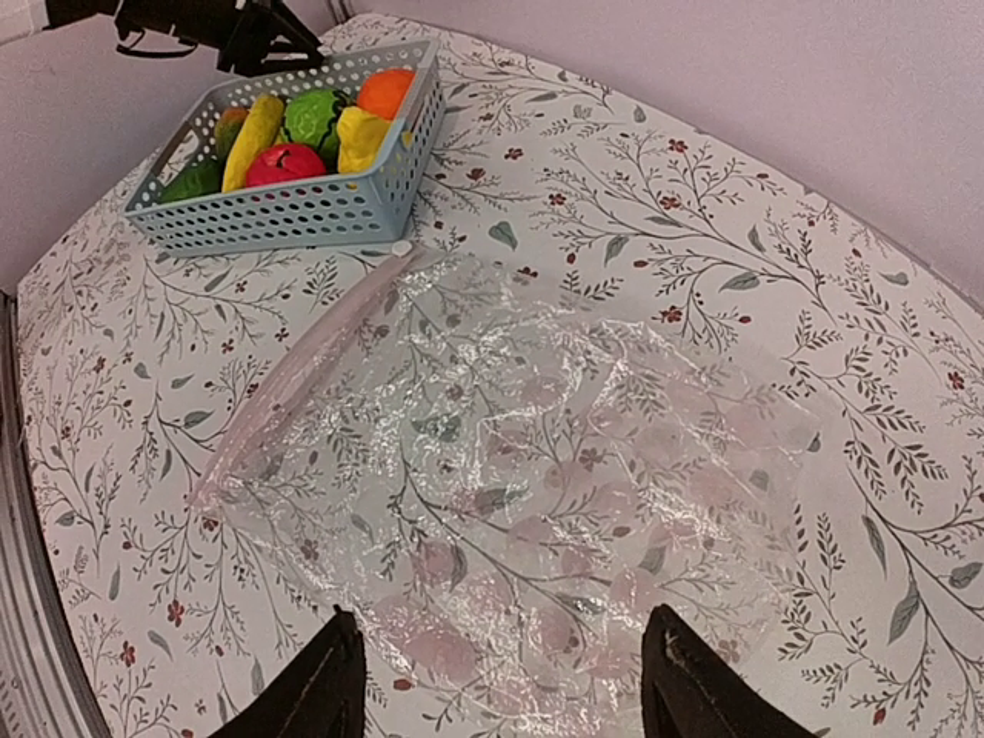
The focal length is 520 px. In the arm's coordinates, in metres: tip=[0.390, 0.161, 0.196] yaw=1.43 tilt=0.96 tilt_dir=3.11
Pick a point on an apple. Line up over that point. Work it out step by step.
Apple: pixel (288, 162)
Spot straight below the gripper: (557, 632)
Offset right in the image ≈ -0.194 m
Offset up in the image ≈ 0.347 m
Image right, in the arm's axes = (cos(yaw), sin(yaw)) = (cos(1.43), sin(1.43)) = (0.140, 0.990)
Image up, in the arm's axes = (-sin(yaw), cos(yaw)) = (-0.990, 0.140)
Move = offset right × image right + offset up × image up = -0.194 × (0.140, 0.990) + 0.347 × (-0.990, 0.140) = (-0.371, -0.143) m
New position = tip + move = (0.390, 0.161) + (-0.371, -0.143) = (0.019, 0.018) m
Distance to move = √((-0.371)² + (-0.143)²) = 0.398 m
Lined up before moving (within 0.02 m)? 0.398 ≥ 0.02, so no
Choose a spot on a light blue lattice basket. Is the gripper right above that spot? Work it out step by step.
Light blue lattice basket: pixel (340, 208)
Spot straight below the gripper: (557, 632)
Offset right in the image ≈ -0.140 m
Offset up in the image ≈ 0.291 m
Image right, in the arm's axes = (cos(yaw), sin(yaw)) = (cos(1.43), sin(1.43)) = (0.140, 0.990)
Image up, in the arm's axes = (-sin(yaw), cos(yaw)) = (-0.990, 0.140)
Move = offset right × image right + offset up × image up = -0.140 × (0.140, 0.990) + 0.291 × (-0.990, 0.140) = (-0.308, -0.098) m
New position = tip + move = (0.390, 0.161) + (-0.308, -0.098) = (0.082, 0.063) m
Distance to move = √((-0.308)² + (-0.098)²) = 0.323 m
Lined up (within 0.02 m)? 0.323 ≥ 0.02, so no
